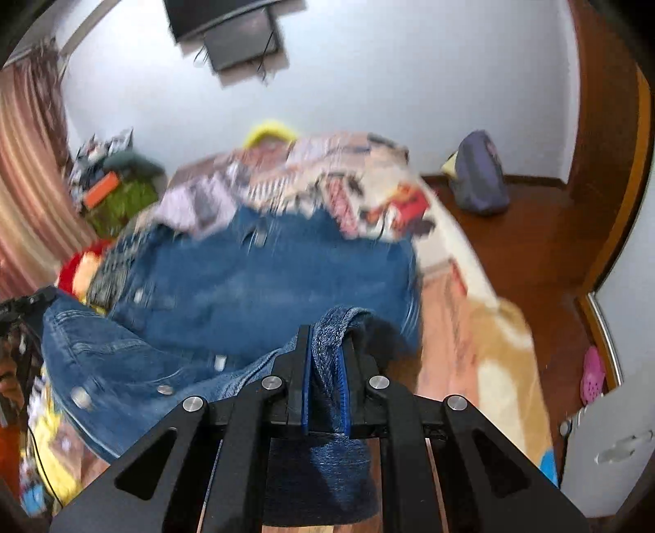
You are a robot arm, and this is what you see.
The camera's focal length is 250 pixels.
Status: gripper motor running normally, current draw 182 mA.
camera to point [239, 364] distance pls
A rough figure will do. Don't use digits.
ten inches
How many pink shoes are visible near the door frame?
One
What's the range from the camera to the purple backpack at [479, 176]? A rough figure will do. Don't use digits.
forty-one inches
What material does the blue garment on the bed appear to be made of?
The blue garment appears to be made of denim.
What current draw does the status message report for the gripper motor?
182 mA
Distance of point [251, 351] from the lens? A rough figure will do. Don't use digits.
eleven inches
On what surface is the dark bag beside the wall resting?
On the reddish-brown floor
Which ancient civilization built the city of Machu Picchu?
The Inca civilization
